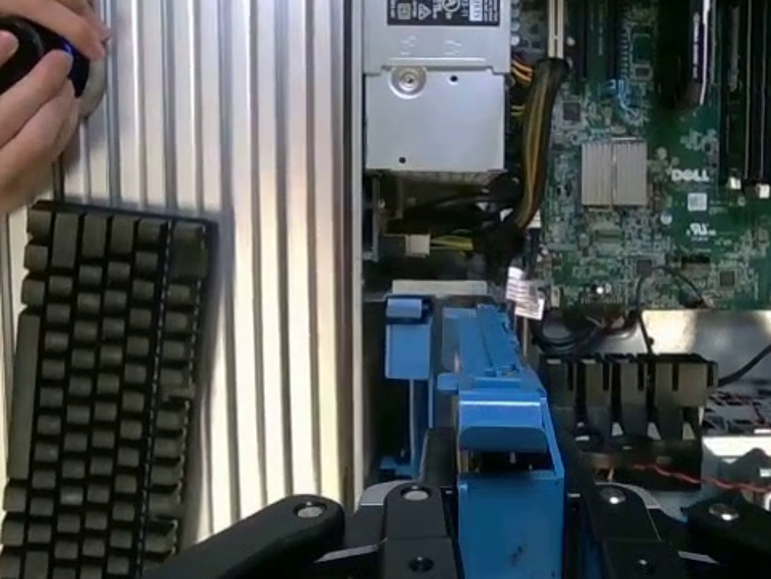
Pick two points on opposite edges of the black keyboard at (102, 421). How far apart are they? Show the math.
Real size ≈ 11.9 cm
Edge pixels: (11, 413), (188, 430)
Size in the image = √((188 - 11)² + (430 - 413)²) = 178 px
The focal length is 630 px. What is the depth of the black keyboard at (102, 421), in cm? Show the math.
Distance from the camera = focal length · real size / size in the image = 630 · 11.9 / 178 = 42.1 cm
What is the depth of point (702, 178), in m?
0.43
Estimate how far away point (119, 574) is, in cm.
43.1
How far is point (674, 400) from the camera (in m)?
0.37
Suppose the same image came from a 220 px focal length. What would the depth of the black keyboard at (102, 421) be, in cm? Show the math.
Distance from the camera = focal length · real size / size in the image = 220 · 11.9 / 178 = 14.7 cm
